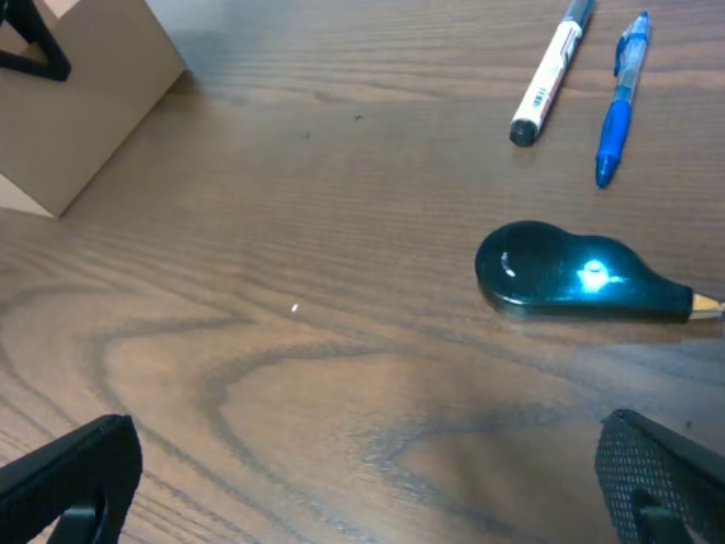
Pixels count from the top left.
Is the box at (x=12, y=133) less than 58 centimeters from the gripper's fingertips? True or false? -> true
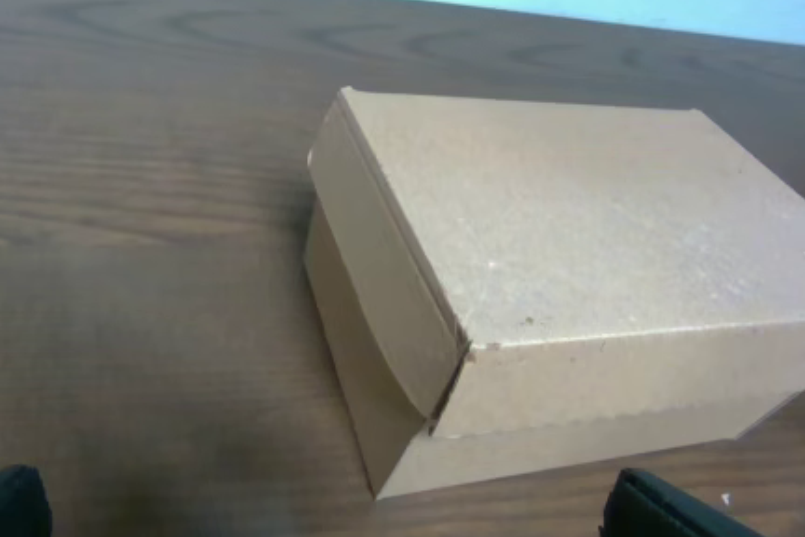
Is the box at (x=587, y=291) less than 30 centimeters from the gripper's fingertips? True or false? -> true
